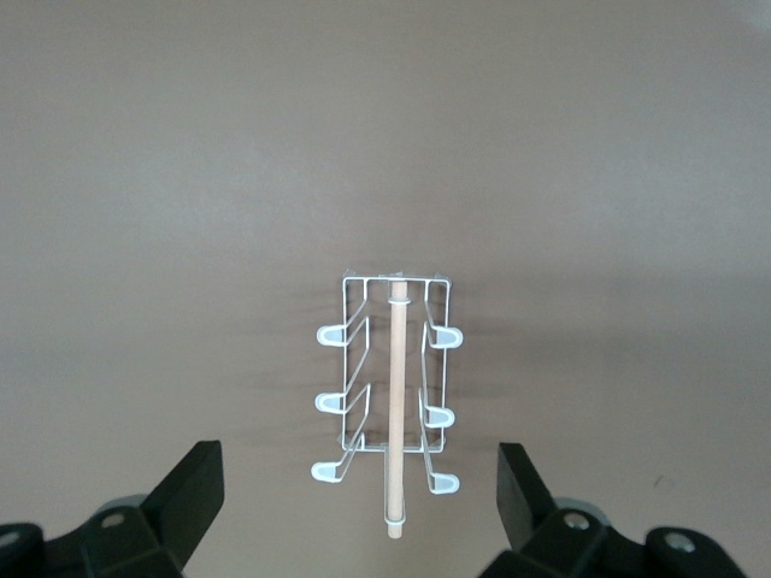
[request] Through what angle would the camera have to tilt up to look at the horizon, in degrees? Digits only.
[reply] 83
